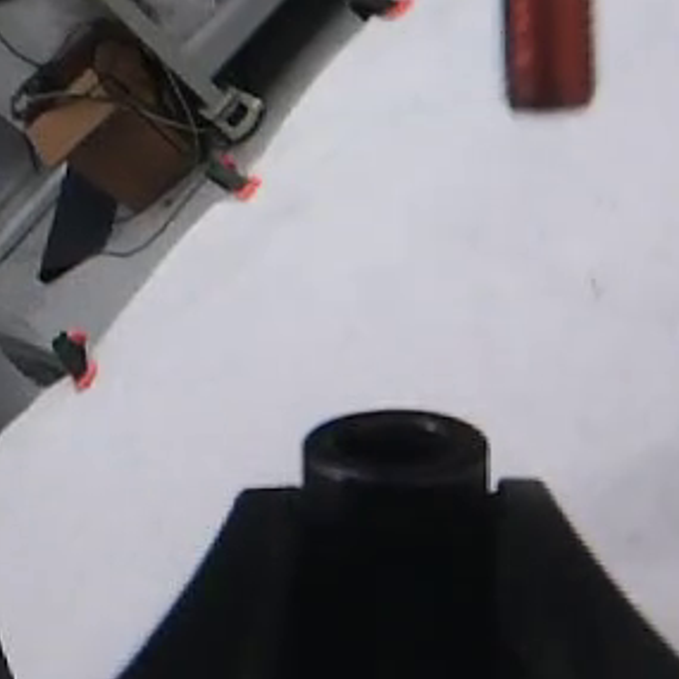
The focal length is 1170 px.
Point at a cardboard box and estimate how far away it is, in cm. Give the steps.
Position in the image: (103, 129)
Opposite edges: (58, 63), (166, 191)
Apparent size = √((166 - 58)² + (191 - 63)²) = 167 px
True size ≈ 37.0 cm
Depth = focal length × true size / apparent size = 1170 × 37.0 / 167 = 259.2 cm
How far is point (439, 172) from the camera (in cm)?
61.9
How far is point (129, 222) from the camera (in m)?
2.737
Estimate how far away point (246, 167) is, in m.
0.758
